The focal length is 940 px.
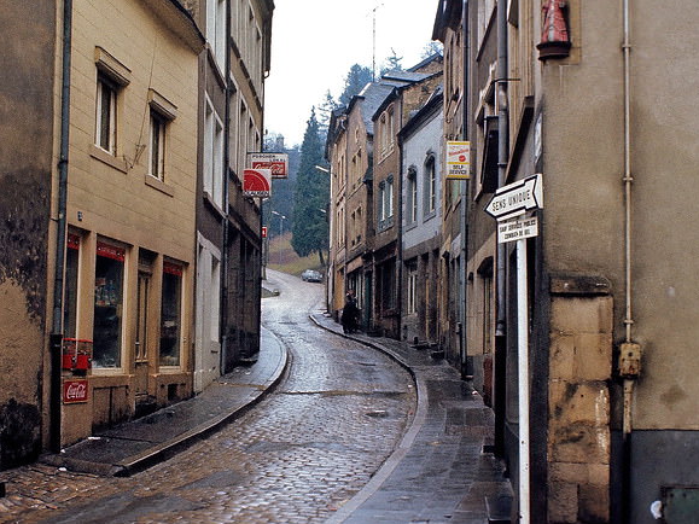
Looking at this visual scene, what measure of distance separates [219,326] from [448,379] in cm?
509

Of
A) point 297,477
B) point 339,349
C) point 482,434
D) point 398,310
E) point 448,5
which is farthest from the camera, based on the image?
point 398,310

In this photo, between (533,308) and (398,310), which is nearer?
(533,308)

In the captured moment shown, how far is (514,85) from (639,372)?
5.31 m

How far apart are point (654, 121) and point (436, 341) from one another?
21161 mm

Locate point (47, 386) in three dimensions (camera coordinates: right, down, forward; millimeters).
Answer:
(-3790, 1568, 11534)

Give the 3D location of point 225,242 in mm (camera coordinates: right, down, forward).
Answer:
(-2869, -458, 21612)

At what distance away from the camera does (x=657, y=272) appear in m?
6.73

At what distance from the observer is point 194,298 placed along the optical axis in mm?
17970

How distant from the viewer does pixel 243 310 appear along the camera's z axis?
82.2 feet

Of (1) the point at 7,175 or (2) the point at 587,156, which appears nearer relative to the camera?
(2) the point at 587,156

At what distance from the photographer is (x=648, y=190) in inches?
267

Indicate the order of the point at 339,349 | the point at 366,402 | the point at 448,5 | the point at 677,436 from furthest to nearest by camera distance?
the point at 339,349
the point at 448,5
the point at 366,402
the point at 677,436

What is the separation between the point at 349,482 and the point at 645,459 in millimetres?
4500

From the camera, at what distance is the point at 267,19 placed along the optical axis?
29400 millimetres

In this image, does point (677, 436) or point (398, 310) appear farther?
point (398, 310)

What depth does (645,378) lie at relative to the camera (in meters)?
6.65

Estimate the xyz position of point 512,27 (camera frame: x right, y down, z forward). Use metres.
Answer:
(1.98, -2.88, 11.95)

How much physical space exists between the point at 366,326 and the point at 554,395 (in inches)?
1321

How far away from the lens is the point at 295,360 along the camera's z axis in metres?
25.2

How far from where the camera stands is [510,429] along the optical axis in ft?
32.4

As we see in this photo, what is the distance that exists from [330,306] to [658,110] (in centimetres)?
4572

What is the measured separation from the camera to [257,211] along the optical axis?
95.1 feet
